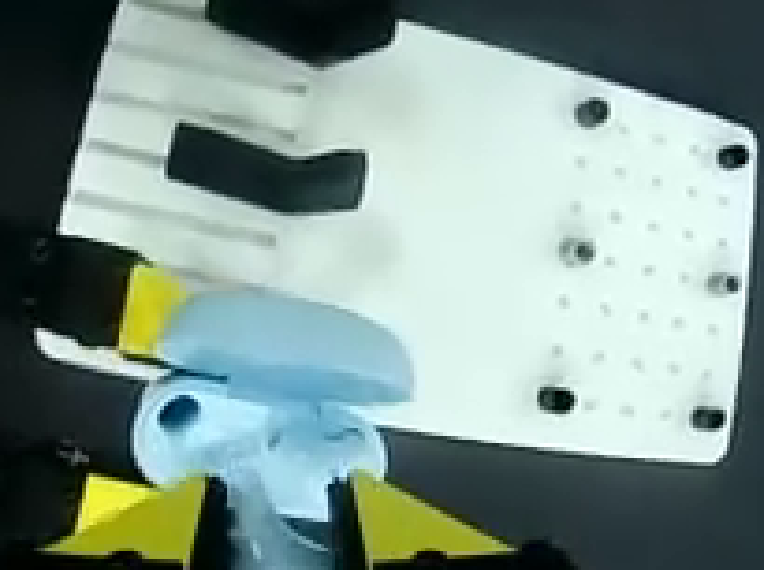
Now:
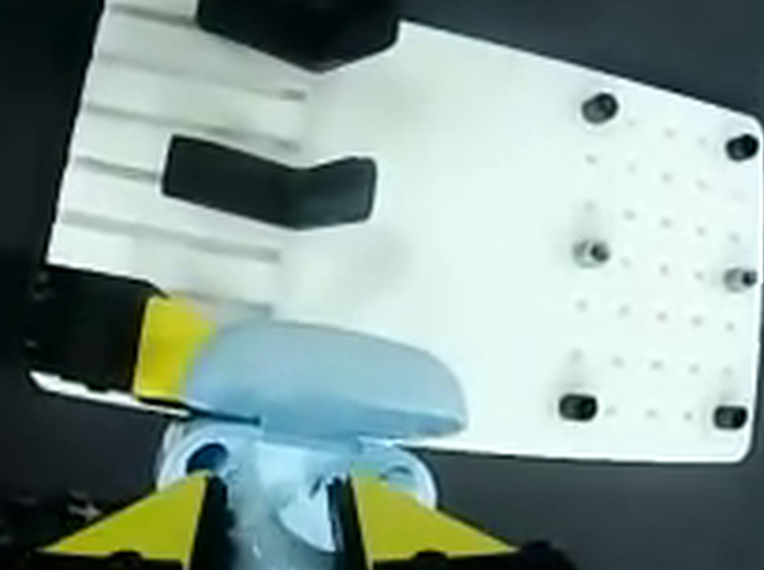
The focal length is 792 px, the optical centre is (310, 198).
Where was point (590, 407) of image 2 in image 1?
[568, 401]
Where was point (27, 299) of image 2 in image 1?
[29, 261]
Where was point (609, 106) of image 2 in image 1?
[601, 111]
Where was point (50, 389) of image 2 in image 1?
[50, 352]
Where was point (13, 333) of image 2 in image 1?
[15, 292]
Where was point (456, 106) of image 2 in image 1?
[451, 105]
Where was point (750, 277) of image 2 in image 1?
[735, 283]
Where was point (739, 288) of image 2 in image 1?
[723, 293]
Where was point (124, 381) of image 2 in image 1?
[110, 338]
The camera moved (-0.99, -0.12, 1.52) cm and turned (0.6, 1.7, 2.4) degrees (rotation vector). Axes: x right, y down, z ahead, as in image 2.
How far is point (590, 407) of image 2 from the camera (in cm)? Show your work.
Match in image 1: (568, 401)
Lens distortion: too large to triangulate
Estimated depth ≈ 27.5 cm
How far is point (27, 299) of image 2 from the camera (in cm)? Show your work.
Match in image 1: (29, 261)
Lens distortion: too large to triangulate
Estimated depth ≈ 13.2 cm
